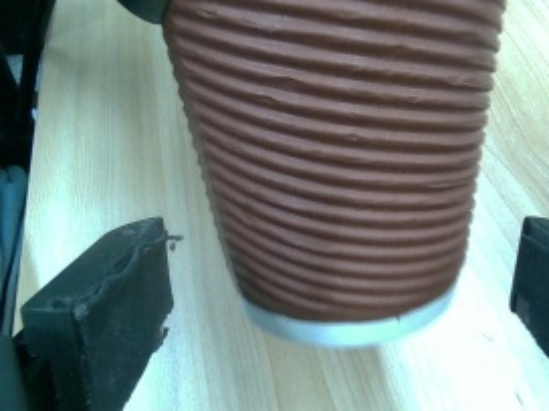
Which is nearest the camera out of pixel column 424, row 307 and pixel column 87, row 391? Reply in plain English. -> Between pixel column 87, row 391 and pixel column 424, row 307, the nearer to the camera turns out to be pixel column 87, row 391.
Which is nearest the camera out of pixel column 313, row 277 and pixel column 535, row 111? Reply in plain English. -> Between pixel column 535, row 111 and pixel column 313, row 277, the nearer to the camera turns out to be pixel column 313, row 277.
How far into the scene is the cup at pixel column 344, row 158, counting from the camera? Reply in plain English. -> The distance from the camera to the cup at pixel column 344, row 158 is 7.9 cm.
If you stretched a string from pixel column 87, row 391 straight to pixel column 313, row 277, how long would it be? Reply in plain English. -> distance from pixel column 87, row 391 to pixel column 313, row 277 is roughly 4.5 cm
